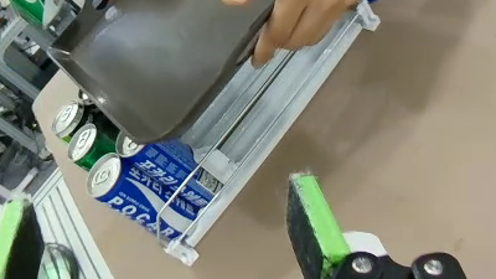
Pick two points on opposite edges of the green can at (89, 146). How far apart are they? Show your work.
Actual size ≈ 4.7 cm
Edges: (74, 162), (102, 134)
Size in pixels = √((102 − 74)² + (162 − 134)²) = 40 px
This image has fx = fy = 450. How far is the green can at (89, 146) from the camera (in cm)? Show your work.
Distance = focal length × actual size ÷ size in pixels = 450 × 4.7 ÷ 40 = 52.9 cm
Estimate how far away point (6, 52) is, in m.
2.643
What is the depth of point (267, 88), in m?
0.584
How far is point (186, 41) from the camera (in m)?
0.477
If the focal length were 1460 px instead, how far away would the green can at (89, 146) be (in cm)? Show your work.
Distance = focal length × actual size ÷ size in pixels = 1460 × 4.7 ÷ 40 = 171.6 cm
